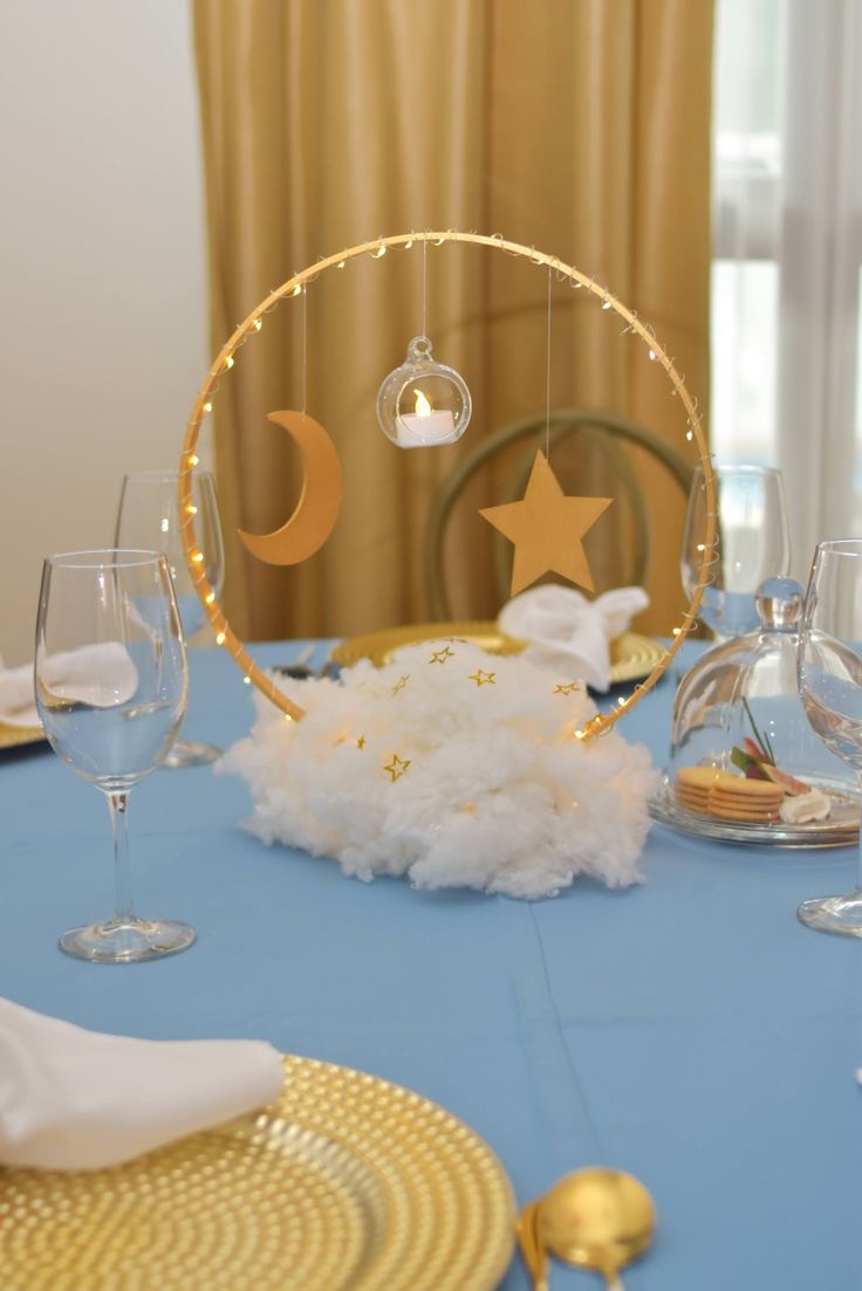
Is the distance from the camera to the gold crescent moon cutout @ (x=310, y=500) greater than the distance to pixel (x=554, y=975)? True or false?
true

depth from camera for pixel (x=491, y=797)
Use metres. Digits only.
1.21

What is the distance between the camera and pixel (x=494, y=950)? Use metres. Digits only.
1.14

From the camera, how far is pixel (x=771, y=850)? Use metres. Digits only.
1.26

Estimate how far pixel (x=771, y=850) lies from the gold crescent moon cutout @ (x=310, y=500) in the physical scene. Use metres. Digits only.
0.33

